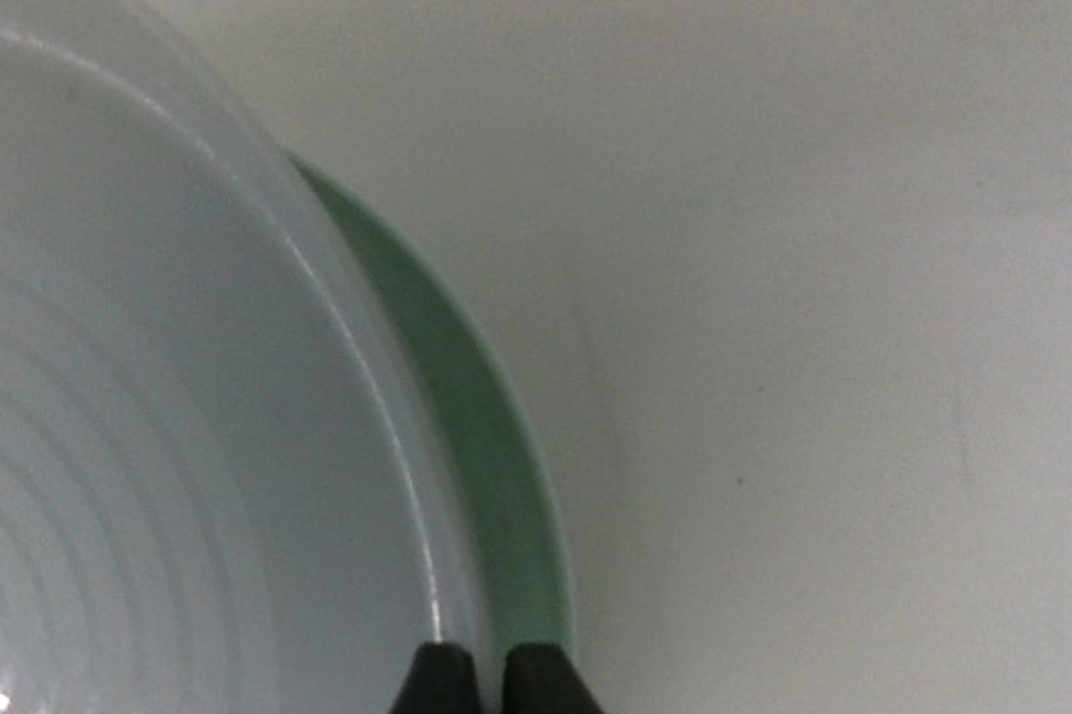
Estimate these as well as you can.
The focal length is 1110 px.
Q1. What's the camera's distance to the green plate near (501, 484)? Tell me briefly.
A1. The green plate near (501, 484) sits 20.0 cm from the camera.

